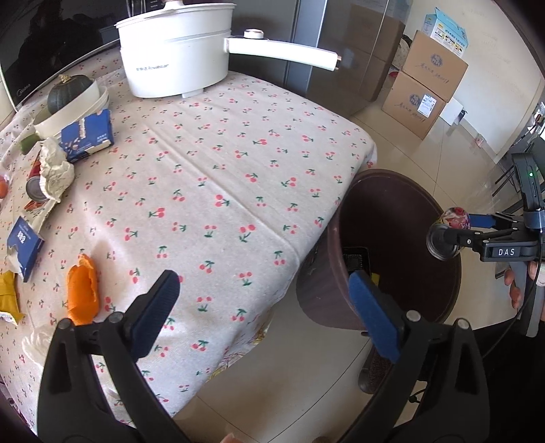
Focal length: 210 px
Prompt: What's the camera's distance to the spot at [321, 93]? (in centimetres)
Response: 49.6 cm

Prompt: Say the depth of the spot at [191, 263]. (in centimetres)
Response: 16.5 cm

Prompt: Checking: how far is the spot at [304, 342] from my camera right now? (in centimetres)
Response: 41.0 cm

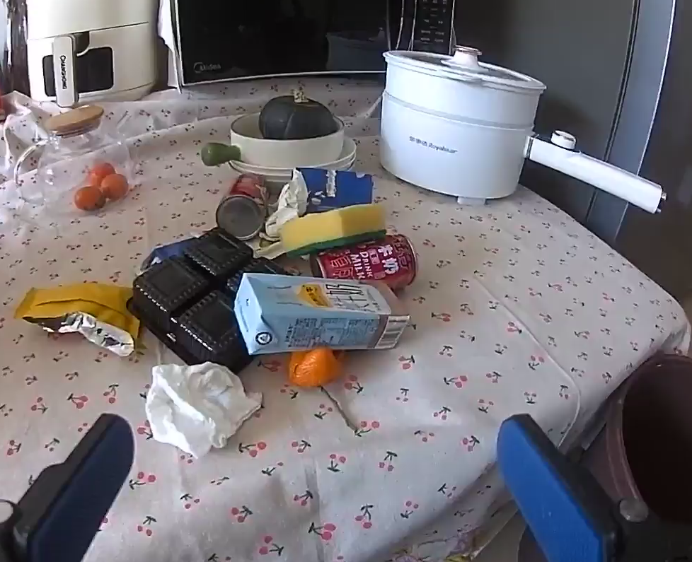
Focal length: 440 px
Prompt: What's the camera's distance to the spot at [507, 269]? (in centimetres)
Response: 44.5 cm

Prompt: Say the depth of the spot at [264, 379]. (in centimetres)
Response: 31.4 cm

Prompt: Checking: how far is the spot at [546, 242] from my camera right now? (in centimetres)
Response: 50.6 cm

